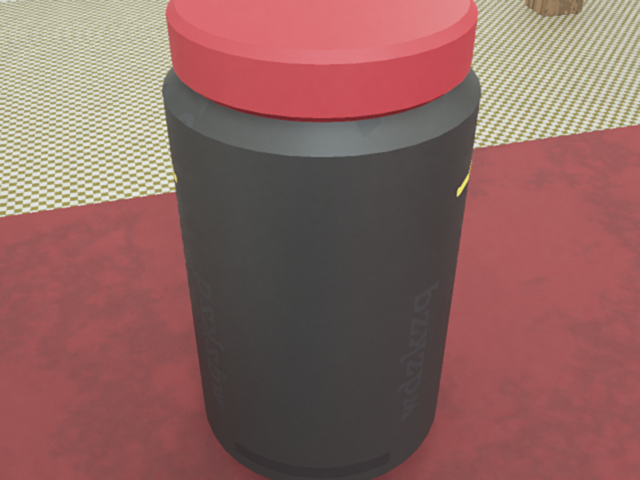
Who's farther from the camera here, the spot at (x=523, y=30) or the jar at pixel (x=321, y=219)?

spot at (x=523, y=30)

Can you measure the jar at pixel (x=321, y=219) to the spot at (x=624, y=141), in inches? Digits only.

11

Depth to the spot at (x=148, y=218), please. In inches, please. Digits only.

13

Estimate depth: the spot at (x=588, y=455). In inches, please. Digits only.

9

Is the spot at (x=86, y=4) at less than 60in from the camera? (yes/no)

no

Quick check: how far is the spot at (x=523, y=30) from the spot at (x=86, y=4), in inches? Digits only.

75

